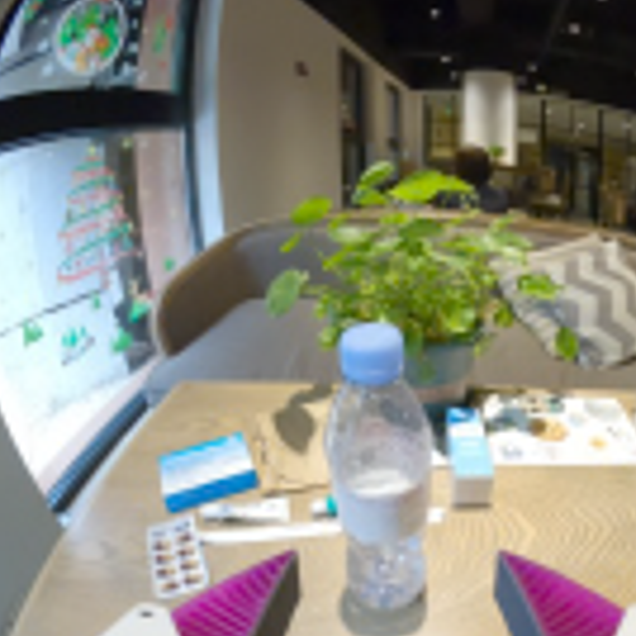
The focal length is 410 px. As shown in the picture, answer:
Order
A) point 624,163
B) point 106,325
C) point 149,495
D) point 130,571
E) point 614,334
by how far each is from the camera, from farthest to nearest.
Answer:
point 624,163, point 106,325, point 614,334, point 149,495, point 130,571

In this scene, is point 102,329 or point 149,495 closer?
point 149,495

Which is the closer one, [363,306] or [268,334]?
[363,306]

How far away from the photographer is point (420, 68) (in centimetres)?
507.8

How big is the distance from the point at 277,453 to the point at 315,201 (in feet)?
0.91

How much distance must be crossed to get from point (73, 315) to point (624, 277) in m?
1.70

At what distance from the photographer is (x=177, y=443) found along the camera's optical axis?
0.50 m

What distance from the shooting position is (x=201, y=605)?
3.74 inches

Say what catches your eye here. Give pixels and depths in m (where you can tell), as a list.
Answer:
- bench [106, 586]: 0.291 m
- water bottle [377, 481]
- green plant [420, 263]: 0.405 m

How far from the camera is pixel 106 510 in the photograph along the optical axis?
391 mm

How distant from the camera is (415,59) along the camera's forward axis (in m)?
4.95

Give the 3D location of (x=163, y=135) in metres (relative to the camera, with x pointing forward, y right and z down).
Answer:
(1.471, -0.651, -0.761)

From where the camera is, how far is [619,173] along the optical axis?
15.458ft

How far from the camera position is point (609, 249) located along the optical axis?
113.2cm

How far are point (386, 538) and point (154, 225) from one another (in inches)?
60.34

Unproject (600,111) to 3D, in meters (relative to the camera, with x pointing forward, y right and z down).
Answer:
(4.522, 3.850, -3.395)

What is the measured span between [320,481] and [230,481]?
9.3 centimetres

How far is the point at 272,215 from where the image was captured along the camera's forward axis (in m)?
2.25
